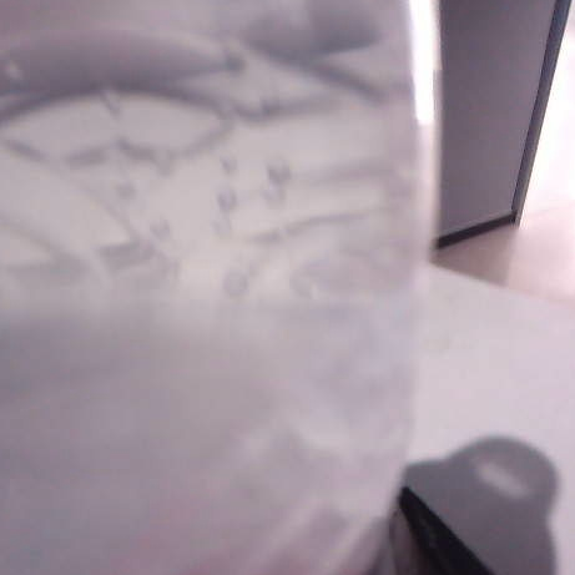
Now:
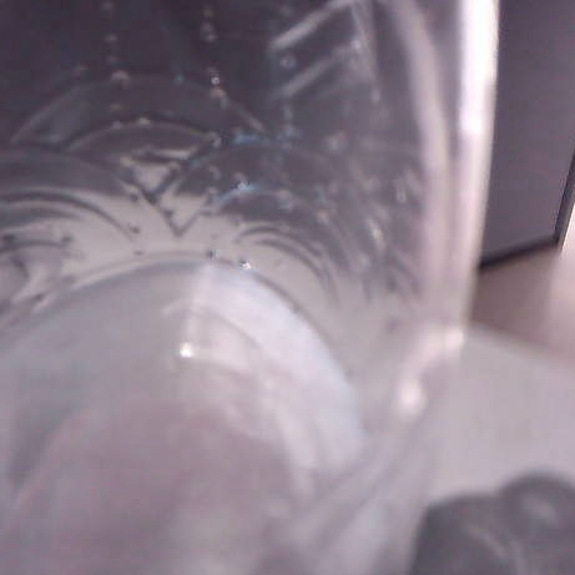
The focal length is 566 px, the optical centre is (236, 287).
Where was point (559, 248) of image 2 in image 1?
[517, 225]
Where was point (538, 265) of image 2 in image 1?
[498, 239]
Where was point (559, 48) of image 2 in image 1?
[511, 24]
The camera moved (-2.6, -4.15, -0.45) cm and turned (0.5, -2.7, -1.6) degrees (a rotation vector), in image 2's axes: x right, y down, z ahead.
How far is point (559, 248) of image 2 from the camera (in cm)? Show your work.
Same point in image 1: (517, 225)
Lens distortion: small
Corrected for the turn = (517, 225) rotated by (-0.5, 2.7, 1.6) degrees = (552, 237)
Parallax in y = 237 − 248 = -11 px
Pixels from centre = 237 − 287 = -50 px
Depth = (focal length × move down − pixels from centre × move ahead) / parallax = (566 × (-4.15) − (-50) × (-0.45)) / (-11) = (-2348.9 − 22.5) / (-11) = -2371.4 / (-11) = 215.6 cm
